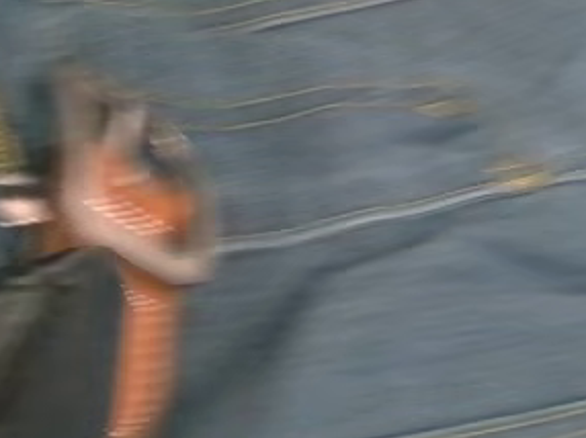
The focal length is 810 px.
Q: Could you estimate how far the buckle at 111,209 is from the camera? Round it. Write numbers in words.
A: Seventeen centimetres.
Q: Which one is closer up, pixel 115,346 or pixel 212,228?
A: Pixel 115,346.
Q: how far behind pixel 148,56, depth-wise, is pixel 543,23? Round it. Write numbers in words.
A: Eight centimetres.
Q: Depth reading at pixel 191,201? Round it. Write numbers in words.
A: Nineteen centimetres.
Q: need distance the buckle at 111,209 to pixel 543,23
Round it. Write numbers in words.
A: Nineteen centimetres.
Q: Tell me the distance from the viewpoint to pixel 222,119. Round it. Write numbers in words.
A: Twenty-one centimetres.
Q: I'd like the distance from the camera to pixel 210,314. Round it. Write numbers in words.
A: Eighteen centimetres.
